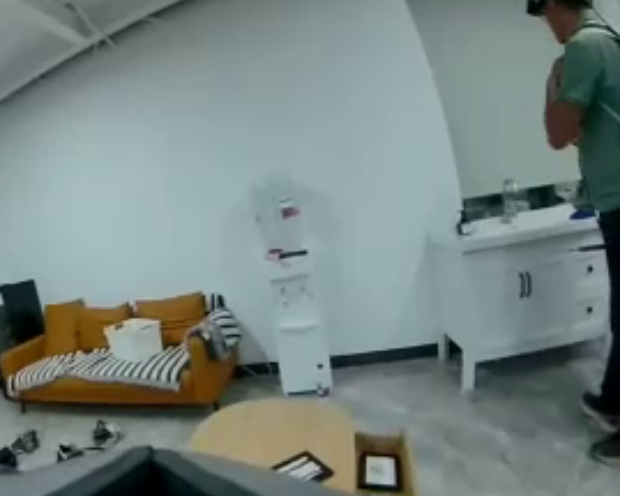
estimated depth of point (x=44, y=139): 85 inches
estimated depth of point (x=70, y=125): 85 inches
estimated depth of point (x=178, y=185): 88 inches
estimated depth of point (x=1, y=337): 75 inches
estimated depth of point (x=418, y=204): 90 inches
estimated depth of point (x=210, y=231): 89 inches
